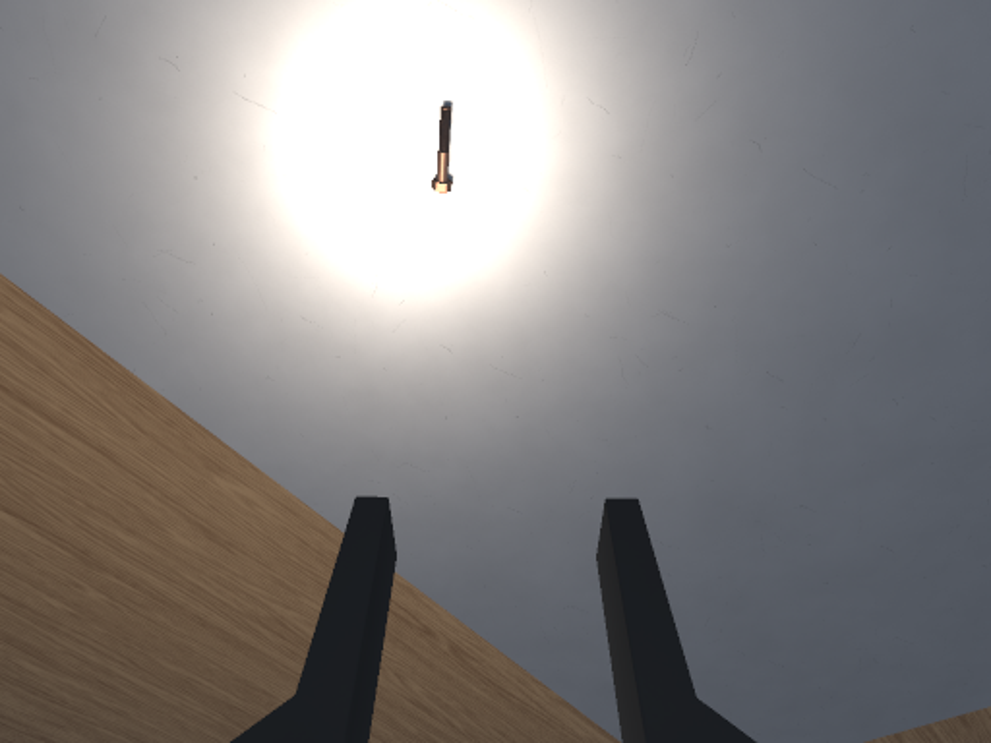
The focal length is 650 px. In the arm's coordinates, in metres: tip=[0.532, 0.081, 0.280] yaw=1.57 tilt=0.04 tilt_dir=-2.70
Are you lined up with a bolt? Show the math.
Bolt: pixel (442, 178)
Where the gripper would land: (507, 134)
Error right in the image ≈ -0.033 m
Error up in the image ≈ -0.021 m
Image right, in the arm's axes = (cos(yaw), sin(yaw)) = (cos(1.57), sin(1.57)) = (0.001, 1.000)
Image up, in the arm's axes = (-sin(yaw), cos(yaw)) = (-1.000, 0.001)
Move = error right × image right + error up × image up = -0.033 × (0.001, 1.000) + (-0.021) × (-1.000, 0.001) = (0.021, -0.033) m
New position = tip + move = (0.532, 0.081) + (0.021, -0.033) = (0.553, 0.048) m
Distance to move = √(0.021² + (-0.033)²) = 0.039 m
Lined up (within 0.02 m)? 0.039 ≥ 0.02, so no
